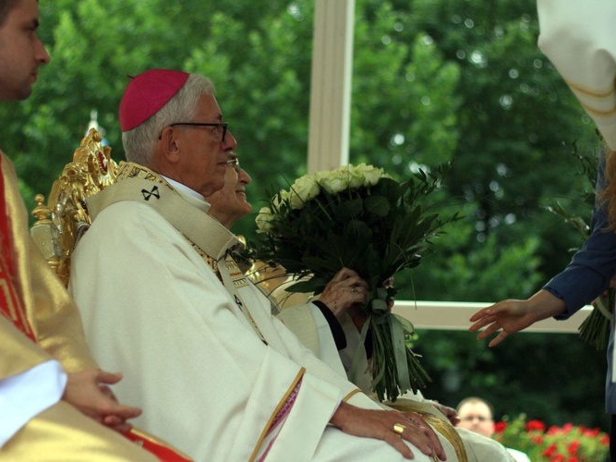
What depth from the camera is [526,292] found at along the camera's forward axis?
22.5m

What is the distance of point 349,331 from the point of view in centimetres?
846

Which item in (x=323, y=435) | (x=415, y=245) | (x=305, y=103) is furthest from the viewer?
(x=305, y=103)

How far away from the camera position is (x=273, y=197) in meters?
8.52

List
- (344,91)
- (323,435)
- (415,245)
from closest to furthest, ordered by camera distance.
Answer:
(323,435) → (415,245) → (344,91)

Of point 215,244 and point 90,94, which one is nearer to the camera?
point 215,244

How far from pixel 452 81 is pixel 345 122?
8.84 metres

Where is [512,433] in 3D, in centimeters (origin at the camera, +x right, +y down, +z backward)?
(133, 132, -1370)

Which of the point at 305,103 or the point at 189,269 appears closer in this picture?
the point at 189,269

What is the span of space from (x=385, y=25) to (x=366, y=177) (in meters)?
14.1

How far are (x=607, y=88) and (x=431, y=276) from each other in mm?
18035

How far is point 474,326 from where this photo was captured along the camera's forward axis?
7.48 meters

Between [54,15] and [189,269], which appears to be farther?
[54,15]

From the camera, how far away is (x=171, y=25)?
22373mm

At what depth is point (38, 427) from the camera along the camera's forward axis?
14.8 ft

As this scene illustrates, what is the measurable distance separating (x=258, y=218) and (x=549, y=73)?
49.9 ft

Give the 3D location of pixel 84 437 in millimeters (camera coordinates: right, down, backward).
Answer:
(-482, 445, -4535)

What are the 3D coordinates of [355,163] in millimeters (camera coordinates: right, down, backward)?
(501, -722, -22376)

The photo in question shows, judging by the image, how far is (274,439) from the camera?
625 cm

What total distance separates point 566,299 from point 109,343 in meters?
1.67

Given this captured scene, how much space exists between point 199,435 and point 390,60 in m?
16.0

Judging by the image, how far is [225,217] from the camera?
28.7 feet

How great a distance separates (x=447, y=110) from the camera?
74.4 feet
